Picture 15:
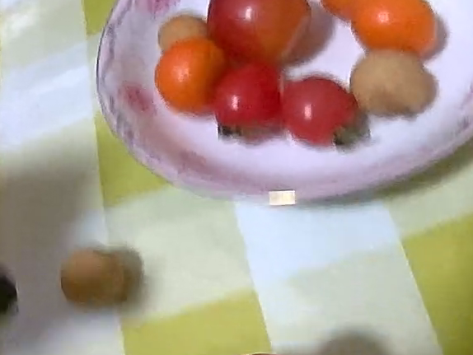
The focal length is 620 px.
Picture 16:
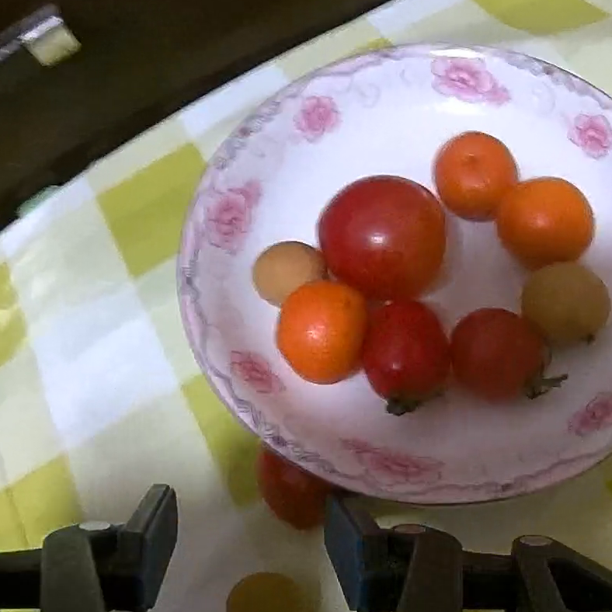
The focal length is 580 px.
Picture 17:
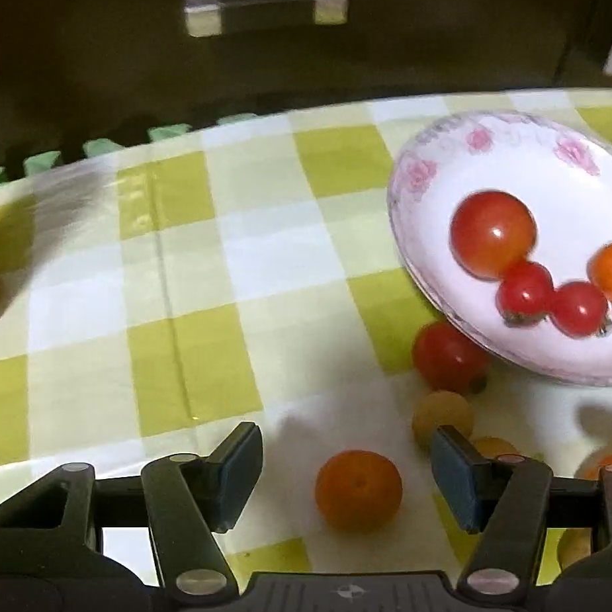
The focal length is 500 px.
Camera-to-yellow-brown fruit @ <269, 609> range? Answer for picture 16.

Roughly 0.182 meters

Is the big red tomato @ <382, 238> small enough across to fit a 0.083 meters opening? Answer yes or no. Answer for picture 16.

Yes

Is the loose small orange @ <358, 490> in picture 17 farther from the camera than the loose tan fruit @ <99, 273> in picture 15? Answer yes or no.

No

